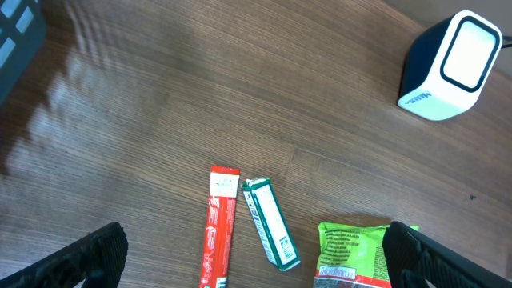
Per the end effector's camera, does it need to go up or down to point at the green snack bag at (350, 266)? Move down in the image.
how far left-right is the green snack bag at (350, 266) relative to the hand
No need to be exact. 4 inches right, approximately.
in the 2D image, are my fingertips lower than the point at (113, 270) No.
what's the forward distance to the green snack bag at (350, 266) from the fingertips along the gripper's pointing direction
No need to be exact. 6 inches.
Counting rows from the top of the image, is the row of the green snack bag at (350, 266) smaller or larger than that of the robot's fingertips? The row number is larger for the green snack bag at (350, 266).
